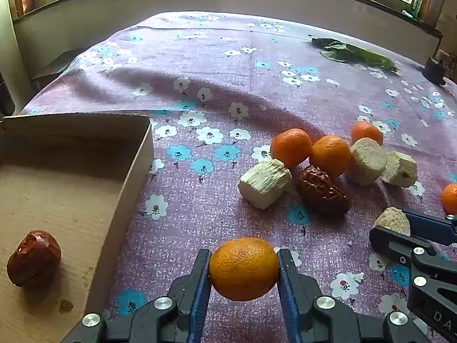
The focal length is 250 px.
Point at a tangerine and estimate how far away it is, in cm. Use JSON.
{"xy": [244, 268], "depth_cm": 10.1}
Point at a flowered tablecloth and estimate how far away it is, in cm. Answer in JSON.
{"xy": [205, 91], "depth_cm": 24.2}
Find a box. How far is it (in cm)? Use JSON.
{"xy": [133, 179], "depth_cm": 15.3}
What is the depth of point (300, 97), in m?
0.277
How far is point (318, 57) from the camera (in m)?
0.378
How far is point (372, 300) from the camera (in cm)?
13.9
